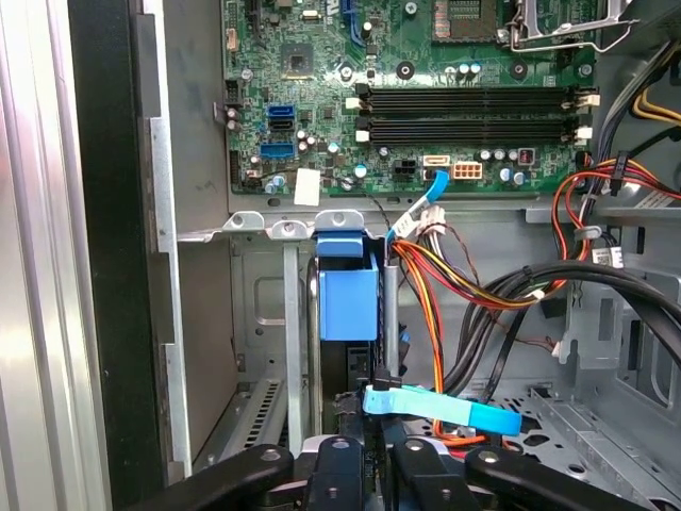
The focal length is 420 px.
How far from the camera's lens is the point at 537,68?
0.286 meters

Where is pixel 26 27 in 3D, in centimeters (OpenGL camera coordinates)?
(-22.7, 16.9, -30.1)

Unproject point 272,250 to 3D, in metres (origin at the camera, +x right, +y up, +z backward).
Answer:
(-0.051, 0.008, -0.319)

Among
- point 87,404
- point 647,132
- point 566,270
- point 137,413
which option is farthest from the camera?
point 87,404

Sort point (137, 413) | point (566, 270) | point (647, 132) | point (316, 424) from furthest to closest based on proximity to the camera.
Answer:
point (647, 132) → point (566, 270) → point (316, 424) → point (137, 413)

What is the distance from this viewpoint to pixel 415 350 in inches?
12.78

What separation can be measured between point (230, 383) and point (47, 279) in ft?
0.557

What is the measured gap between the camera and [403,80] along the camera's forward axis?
28.9 cm

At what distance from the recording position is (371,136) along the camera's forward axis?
288 millimetres

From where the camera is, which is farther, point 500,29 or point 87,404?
point 87,404

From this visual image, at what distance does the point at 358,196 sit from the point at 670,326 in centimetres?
19.4

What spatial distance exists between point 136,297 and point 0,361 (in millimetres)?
284

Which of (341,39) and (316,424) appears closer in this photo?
(316,424)

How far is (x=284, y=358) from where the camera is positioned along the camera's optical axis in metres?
0.328

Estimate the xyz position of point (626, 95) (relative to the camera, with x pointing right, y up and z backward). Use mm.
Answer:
(192, 111, -279)

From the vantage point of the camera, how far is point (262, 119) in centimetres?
29.2

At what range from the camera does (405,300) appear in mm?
321

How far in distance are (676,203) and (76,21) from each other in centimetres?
32.0

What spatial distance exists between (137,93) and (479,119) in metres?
0.224

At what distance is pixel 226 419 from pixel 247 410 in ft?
0.050

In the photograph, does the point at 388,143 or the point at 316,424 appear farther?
the point at 388,143

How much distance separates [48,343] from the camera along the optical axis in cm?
33.1

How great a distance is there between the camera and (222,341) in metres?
0.284
